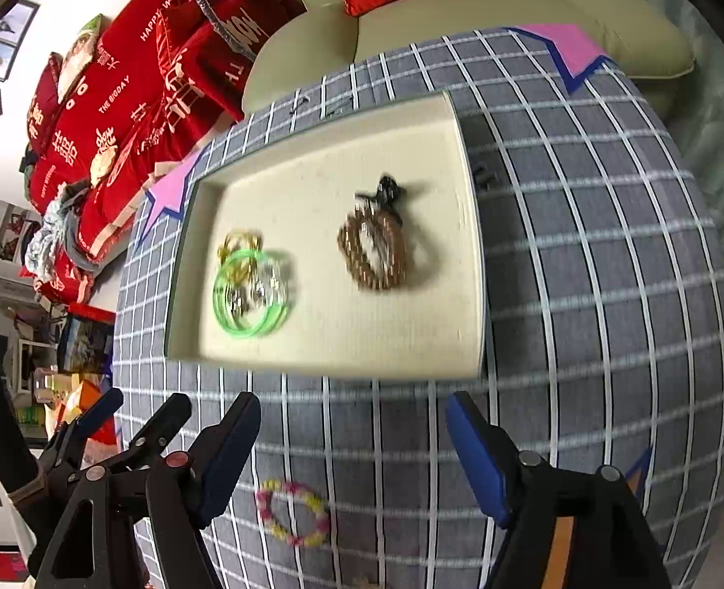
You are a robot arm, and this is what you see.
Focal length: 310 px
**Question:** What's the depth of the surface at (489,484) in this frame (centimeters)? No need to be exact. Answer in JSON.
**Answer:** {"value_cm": 7}

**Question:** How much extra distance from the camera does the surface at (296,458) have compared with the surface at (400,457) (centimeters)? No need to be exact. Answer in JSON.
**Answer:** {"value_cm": 3}

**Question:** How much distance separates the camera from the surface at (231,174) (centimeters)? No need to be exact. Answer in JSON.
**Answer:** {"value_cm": 31}

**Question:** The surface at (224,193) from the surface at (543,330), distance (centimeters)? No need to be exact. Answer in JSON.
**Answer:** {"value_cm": 35}

